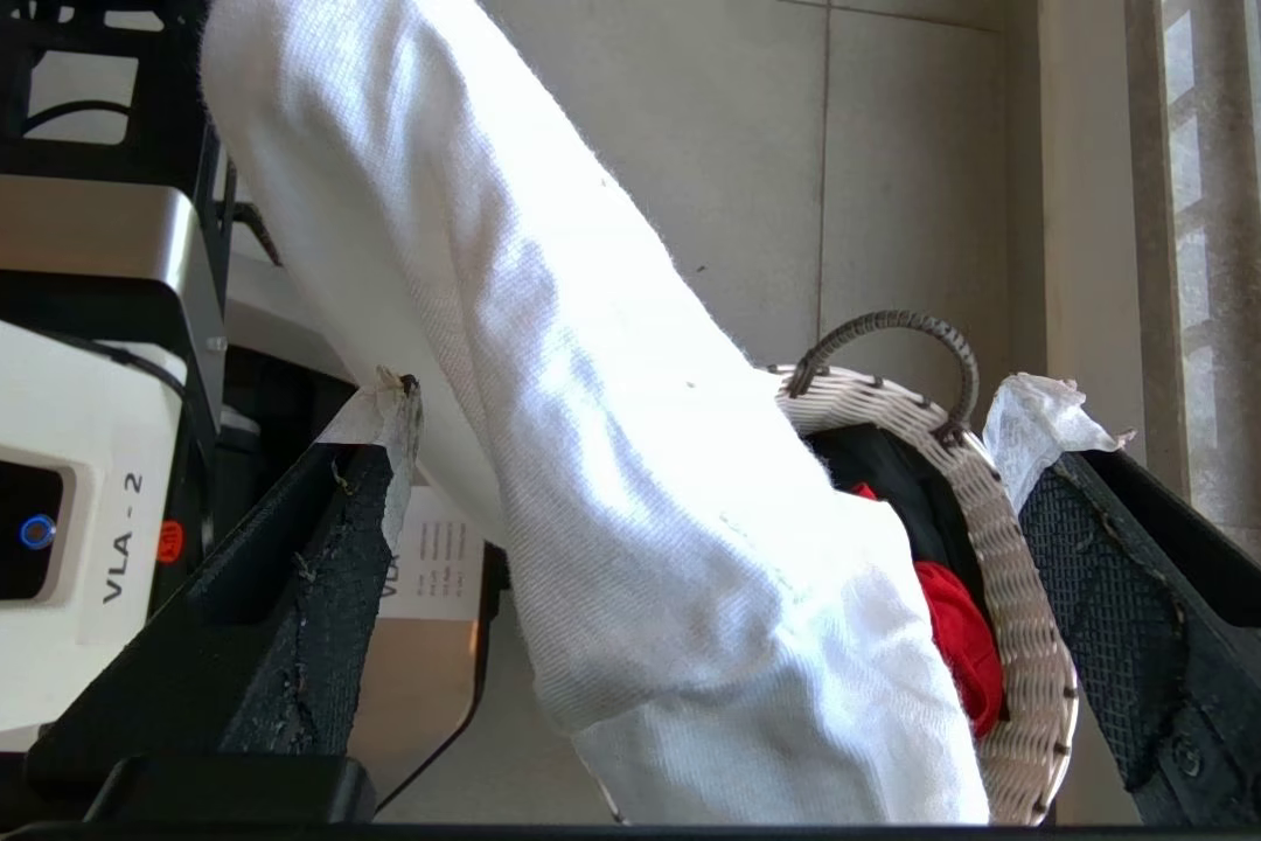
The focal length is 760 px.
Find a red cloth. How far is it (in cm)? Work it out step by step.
Position in the image: (963, 634)
Endpoints: (931, 562), (997, 718)
Apparent size = sqrt((997 - 931)^2 + (718 - 562)^2) = 169 px
Physical size ≈ 12.2 cm
Distance = focal length * physical size / apparent size = 760 * 12.2 / 169 = 54.9 cm
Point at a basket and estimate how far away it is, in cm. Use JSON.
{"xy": [834, 398], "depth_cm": 59.3}
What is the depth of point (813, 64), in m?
1.010
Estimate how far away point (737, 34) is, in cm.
101.0
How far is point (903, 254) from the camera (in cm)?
96.5
